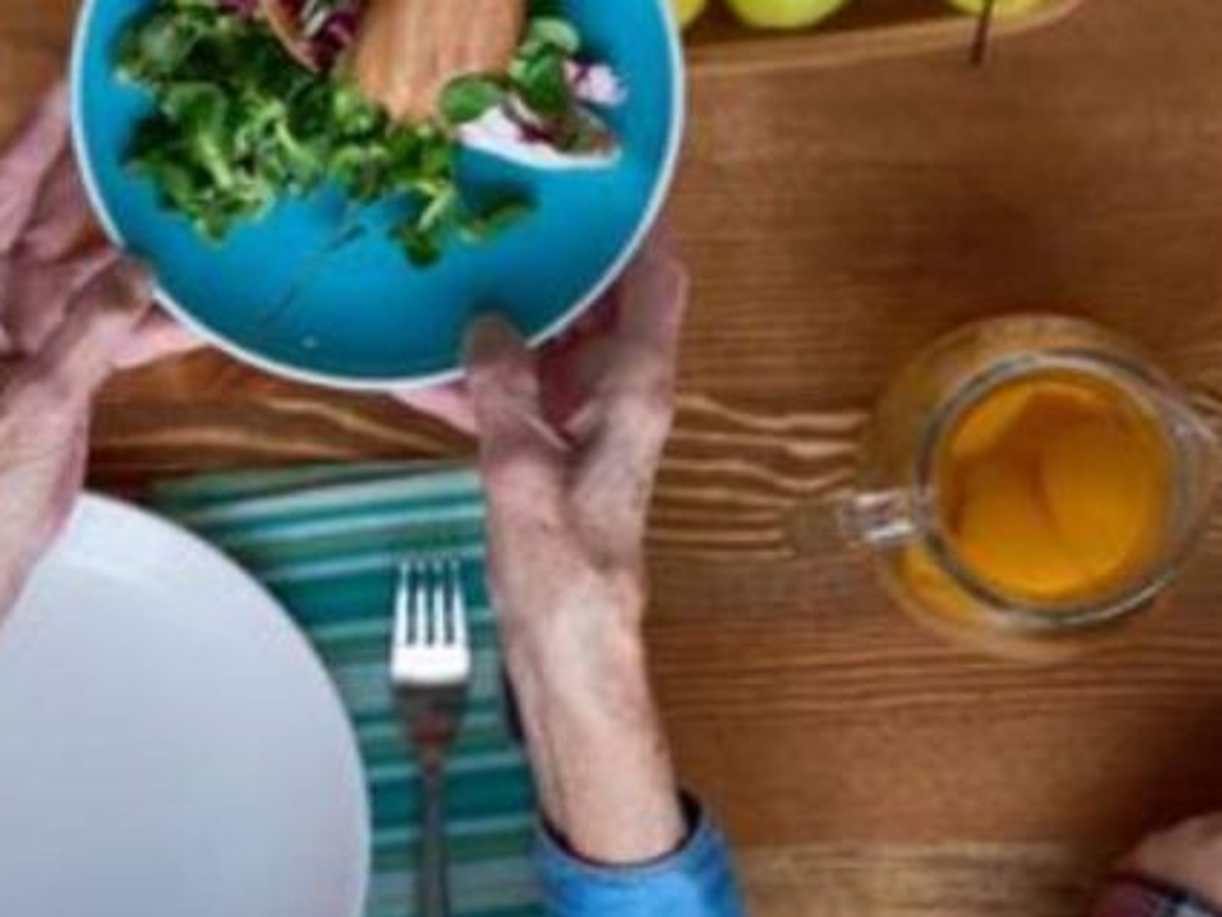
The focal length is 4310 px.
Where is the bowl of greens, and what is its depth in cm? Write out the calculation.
Pixel: (329, 165)
Opposite edges: (76, 113), (677, 130)
Apparent span = sqrt((677 - 76)**2 + (130 - 113)**2) = 601 px
Actual span ~ 21.4 cm
Distance from the camera = focal length * actual span / apparent span = 4310 * 21.4 / 601 = 153.5 cm
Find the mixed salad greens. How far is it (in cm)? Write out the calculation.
Pixel: (300, 96)
Opposite edges: (122, 38), (611, 150)
Apparent span = sqrt((611 - 122)**2 + (150 - 38)**2) = 502 px
Actual span ~ 17.7 cm
Distance from the camera = focal length * actual span / apparent span = 4310 * 17.7 / 502 = 152.0 cm
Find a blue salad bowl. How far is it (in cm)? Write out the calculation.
Pixel: (346, 248)
Opposite edges: (165, 277), (665, 1)
Apparent span = sqrt((665 - 165)**2 + (277 - 1)**2) = 571 px
Actual span ~ 20.5 cm
Distance from the camera = focal length * actual span / apparent span = 4310 * 20.5 / 571 = 154.7 cm
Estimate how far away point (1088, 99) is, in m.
1.67
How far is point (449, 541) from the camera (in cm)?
166.3
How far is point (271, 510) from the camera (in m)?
1.66
